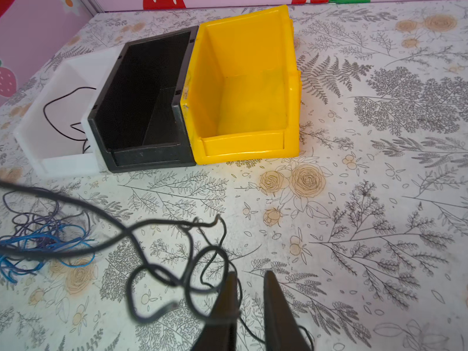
(1) If the fingers spread to 20 centimeters, is the yellow bin at (x=240, y=96) too wide for them? (yes/no)
Solution: No.
(2) Toward which side of the frame must the black plastic bin at (x=135, y=118) be moved to get to the yellow bin at (x=240, y=96)? Say left or right.
Solution: Right.
